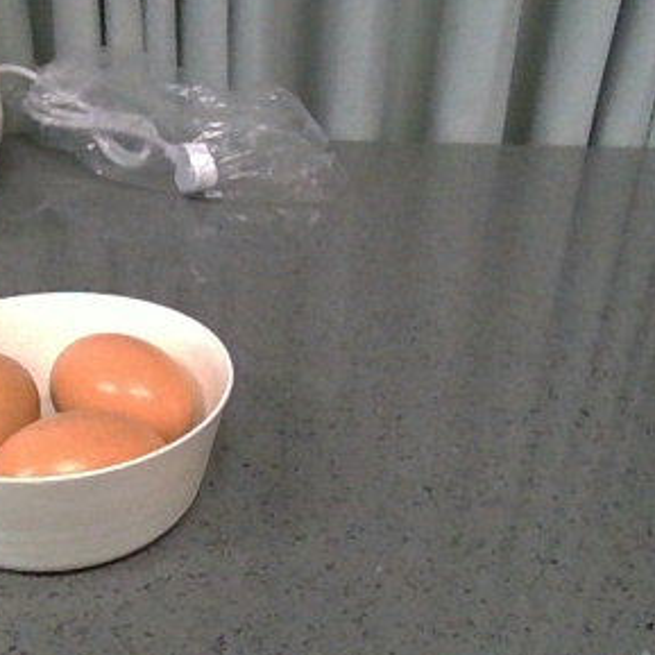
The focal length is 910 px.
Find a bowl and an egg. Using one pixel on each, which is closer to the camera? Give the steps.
Bowl: at (62, 522), depth ≈ 25.5 cm
Egg: at (107, 370), depth ≈ 30.6 cm
Depths: 25.5 < 30.6
Closer to the camera: bowl
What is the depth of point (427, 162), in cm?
68.0
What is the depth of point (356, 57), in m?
0.70
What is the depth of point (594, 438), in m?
0.35
